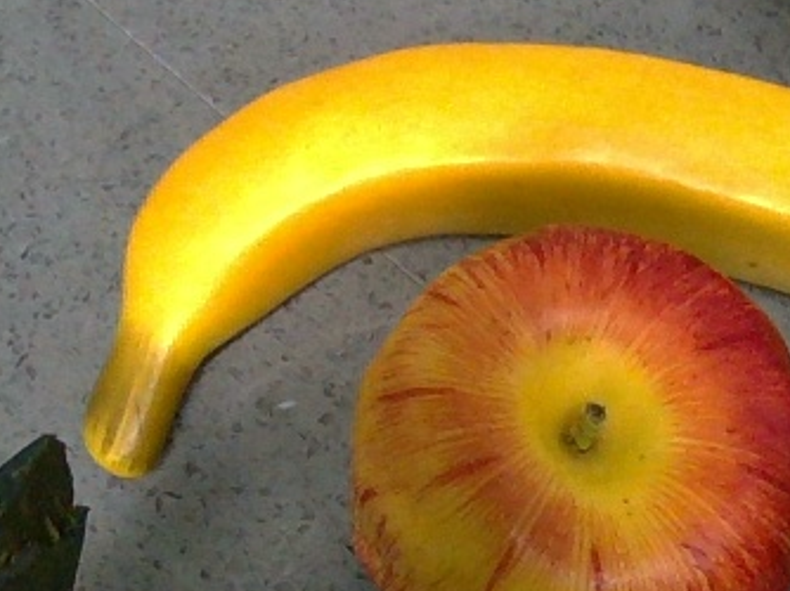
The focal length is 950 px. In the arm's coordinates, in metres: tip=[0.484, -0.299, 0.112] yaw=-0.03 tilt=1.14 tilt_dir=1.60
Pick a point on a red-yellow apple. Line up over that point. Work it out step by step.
Red-yellow apple: at (585, 436)
Going straight down, the gripper lands at: (449, 511)
Gap right in the picture ≈ 0.019 m
Gap up in the picture ≈ 0.012 m
Picture right, in the arm's axes = (cos(yaw), sin(yaw)) = (cos(-0.03), sin(-0.03)) = (1.000, -0.030)
Picture up, in the arm's axes = (-sin(yaw), cos(yaw)) = (0.030, 1.000)
Move = gap right × picture right + gap up × picture up = 0.019 × (1.000, -0.030) + 0.012 × (0.030, 1.000) = (0.019, 0.011) m
Goal = tip + move = (0.484, -0.299) + (0.019, 0.011) = (0.503, -0.288) m
Distance to move = √(0.019² + 0.011²) = 0.022 m
Lined up to begin with (within 0.02 m)? 0.022 ≥ 0.02, so no
